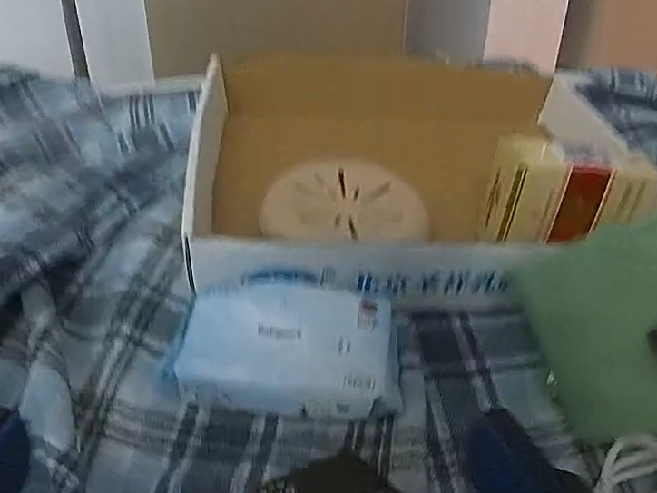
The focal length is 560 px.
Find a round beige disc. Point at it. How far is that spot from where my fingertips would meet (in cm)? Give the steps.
Where the fingertips would meet: pixel (248, 399), depth ≈ 13.1 cm
Round beige disc: pixel (346, 205), depth ≈ 26.0 cm
Ahead = object depth - fingertip depth = 26.0 - 13.1 = 12.9 cm
Right of the fingertips ≈ 4.6 cm
Down from the fingertips ≈ -5.8 cm
Total distance = √(ahead² + right² + down²) = √(12.9² + 4.6² + (-5.8)²) = 14.9 cm
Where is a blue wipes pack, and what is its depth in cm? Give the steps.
Position in the image: (287, 350)
Edges: (184, 339), (389, 356)
Span in the image = √((389 - 184)² + (356 - 339)²) = 206 px
Physical span ≈ 7.1 cm
Distance = focal length × physical span / span in the image = 560 × 7.1 / 206 = 19.3 cm
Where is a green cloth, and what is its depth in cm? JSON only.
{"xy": [650, 305], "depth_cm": 14.7}
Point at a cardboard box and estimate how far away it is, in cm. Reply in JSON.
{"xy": [368, 96], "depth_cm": 35.3}
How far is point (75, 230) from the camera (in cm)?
25.9
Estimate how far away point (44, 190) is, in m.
0.281
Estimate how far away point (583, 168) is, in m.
0.218
